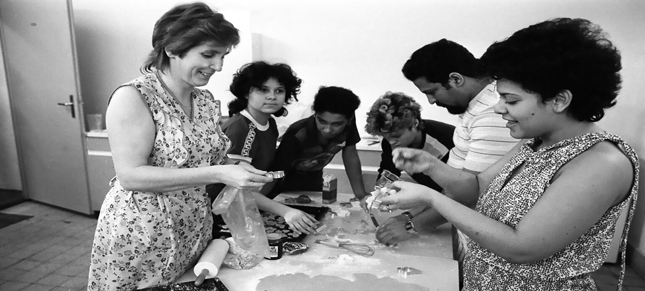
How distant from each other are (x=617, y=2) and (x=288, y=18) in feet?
7.02

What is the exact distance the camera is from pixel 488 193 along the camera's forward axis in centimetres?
107

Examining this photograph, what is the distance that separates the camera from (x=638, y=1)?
2521 mm

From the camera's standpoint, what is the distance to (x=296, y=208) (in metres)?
1.81

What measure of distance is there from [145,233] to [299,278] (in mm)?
464

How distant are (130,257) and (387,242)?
845mm

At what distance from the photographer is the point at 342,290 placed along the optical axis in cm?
118

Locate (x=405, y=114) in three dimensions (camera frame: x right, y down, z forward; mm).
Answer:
(427, -163, 2137)

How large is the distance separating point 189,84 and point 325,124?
3.34 feet

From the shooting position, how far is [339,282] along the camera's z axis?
48.1 inches

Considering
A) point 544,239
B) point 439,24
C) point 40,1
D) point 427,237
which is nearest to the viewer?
point 544,239

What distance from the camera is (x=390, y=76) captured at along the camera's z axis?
2898mm

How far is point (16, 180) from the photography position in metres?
4.11

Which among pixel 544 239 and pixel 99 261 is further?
pixel 99 261

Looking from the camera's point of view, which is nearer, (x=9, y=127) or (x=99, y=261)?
(x=99, y=261)

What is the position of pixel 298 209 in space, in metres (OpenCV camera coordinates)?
(-0.10, 0.27, 1.71)

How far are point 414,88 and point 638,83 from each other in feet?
4.52

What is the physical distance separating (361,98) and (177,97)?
1.85 m

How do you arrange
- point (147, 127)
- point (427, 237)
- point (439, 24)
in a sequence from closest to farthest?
point (147, 127) < point (427, 237) < point (439, 24)

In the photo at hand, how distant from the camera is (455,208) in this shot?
3.14 feet

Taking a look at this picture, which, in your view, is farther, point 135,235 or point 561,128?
point 135,235

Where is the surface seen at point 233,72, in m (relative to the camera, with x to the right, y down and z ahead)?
(-0.69, -0.56, 3.20)

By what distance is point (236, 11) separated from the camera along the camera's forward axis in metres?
3.16
